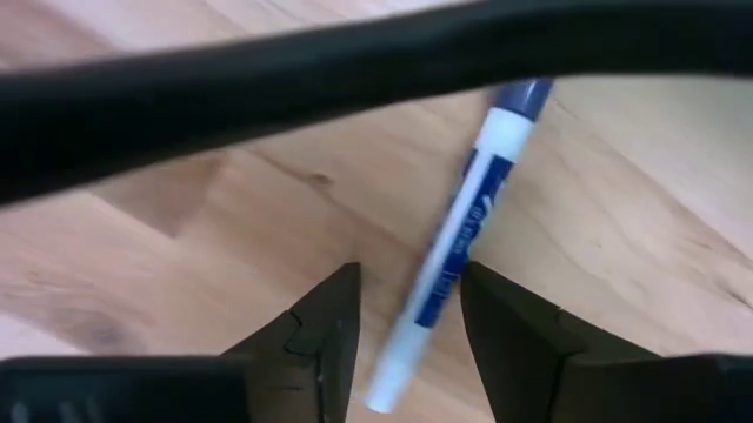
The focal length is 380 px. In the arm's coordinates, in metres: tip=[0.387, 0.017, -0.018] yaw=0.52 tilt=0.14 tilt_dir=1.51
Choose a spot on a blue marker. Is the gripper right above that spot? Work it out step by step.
Blue marker: at (521, 98)
Going straight down, the gripper lands at: (414, 281)
Offset right in the picture ≈ 0.022 m
Offset up in the picture ≈ 0.049 m
Picture right, in the arm's axes = (cos(yaw), sin(yaw)) = (cos(0.52), sin(0.52)) = (0.868, 0.497)
Picture up, in the arm's axes = (-sin(yaw), cos(yaw)) = (-0.497, 0.868)
Move = offset right * picture right + offset up * picture up = 0.022 * (0.868, 0.497) + 0.049 * (-0.497, 0.868) = (-0.005, 0.053) m
New position = tip + move = (0.387, 0.017) + (-0.005, 0.053) = (0.382, 0.070) m
Distance to move = sqrt((-0.005)^2 + 0.053^2) = 0.053 m
Lined up (within 0.02 m)? 0.053 >= 0.02, so no
